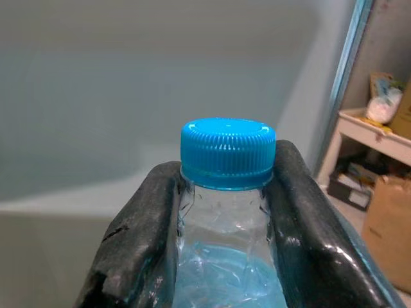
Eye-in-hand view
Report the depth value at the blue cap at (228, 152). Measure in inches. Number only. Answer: 2.7
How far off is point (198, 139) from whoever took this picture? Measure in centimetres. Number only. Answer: 7.2
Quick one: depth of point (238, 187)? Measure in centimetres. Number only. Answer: 7.3
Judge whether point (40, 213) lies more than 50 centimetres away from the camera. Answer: No
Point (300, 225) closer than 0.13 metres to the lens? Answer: Yes
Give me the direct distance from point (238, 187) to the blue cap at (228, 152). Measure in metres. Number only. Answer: 0.011
